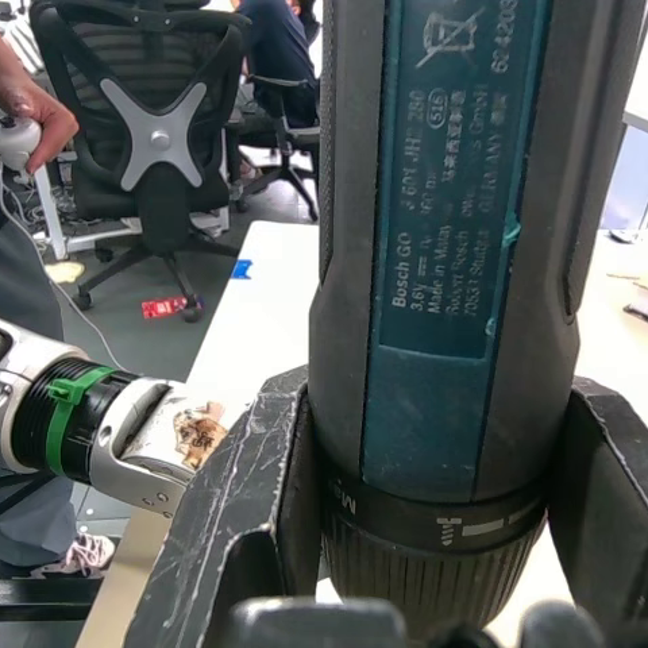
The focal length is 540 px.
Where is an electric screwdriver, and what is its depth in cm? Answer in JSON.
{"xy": [473, 111], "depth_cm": 5.5}
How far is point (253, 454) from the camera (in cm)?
6.4
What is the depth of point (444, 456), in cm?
6.6
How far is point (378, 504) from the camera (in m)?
0.071
